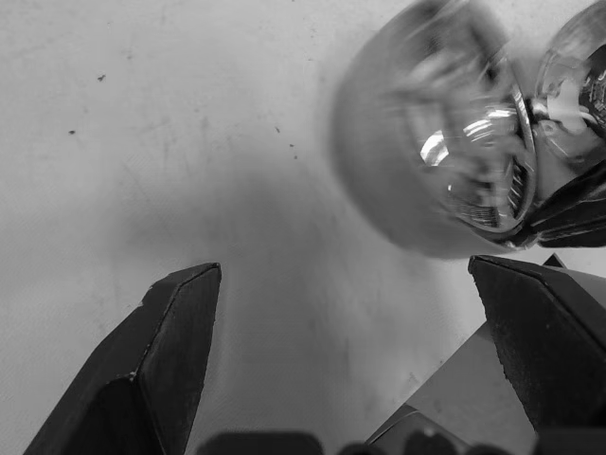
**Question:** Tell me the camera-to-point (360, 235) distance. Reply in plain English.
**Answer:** Around 0.132 m.

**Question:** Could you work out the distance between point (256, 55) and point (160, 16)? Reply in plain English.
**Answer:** Estimated: 0.035 m.

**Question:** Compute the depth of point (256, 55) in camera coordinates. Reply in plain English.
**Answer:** 0.139 m.

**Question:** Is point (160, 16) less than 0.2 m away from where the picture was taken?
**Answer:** Yep

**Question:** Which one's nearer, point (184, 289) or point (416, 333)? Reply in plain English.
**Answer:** The nearer one is point (184, 289).

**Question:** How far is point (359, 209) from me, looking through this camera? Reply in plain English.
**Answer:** Approximately 0.135 m.

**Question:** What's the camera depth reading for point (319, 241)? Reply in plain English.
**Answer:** It's roughly 0.126 m from the lens.

